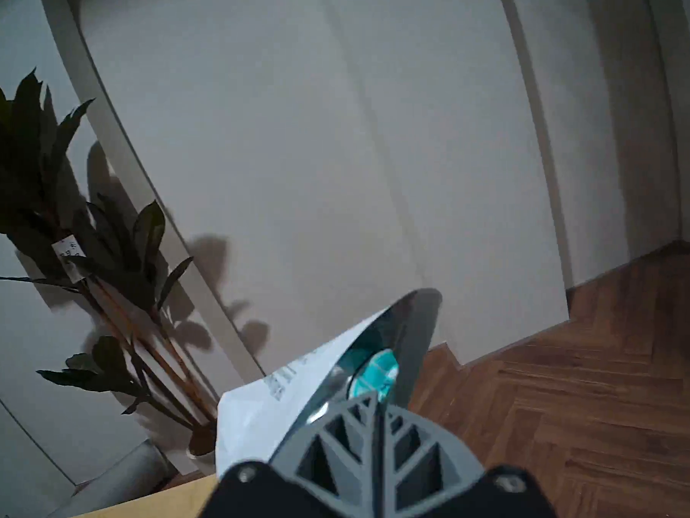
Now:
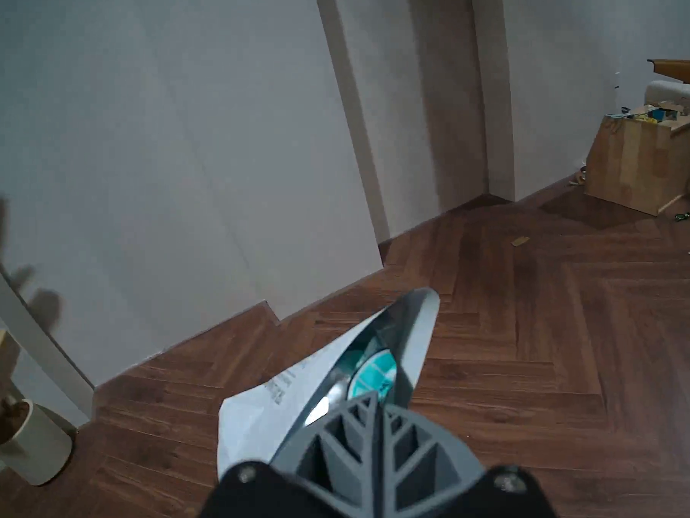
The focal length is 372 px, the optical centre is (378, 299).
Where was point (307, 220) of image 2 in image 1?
[497, 270]
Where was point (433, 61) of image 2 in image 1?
[625, 106]
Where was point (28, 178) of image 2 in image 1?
[248, 223]
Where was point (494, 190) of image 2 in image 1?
[686, 235]
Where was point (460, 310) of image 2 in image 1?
[659, 375]
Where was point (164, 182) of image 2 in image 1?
[367, 232]
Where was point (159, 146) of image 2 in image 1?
[365, 200]
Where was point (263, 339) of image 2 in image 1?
[444, 384]
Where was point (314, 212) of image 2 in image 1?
[505, 263]
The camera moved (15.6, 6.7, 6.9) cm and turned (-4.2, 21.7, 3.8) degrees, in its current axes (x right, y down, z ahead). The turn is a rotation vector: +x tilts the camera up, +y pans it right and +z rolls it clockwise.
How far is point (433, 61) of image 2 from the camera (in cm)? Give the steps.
In image 1: (625, 106)
Lens distortion: too large to triangulate
Depth ≈ 151.0 cm
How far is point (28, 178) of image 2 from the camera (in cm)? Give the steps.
In image 1: (248, 223)
Lens distortion: too large to triangulate
Depth ≈ 98.5 cm
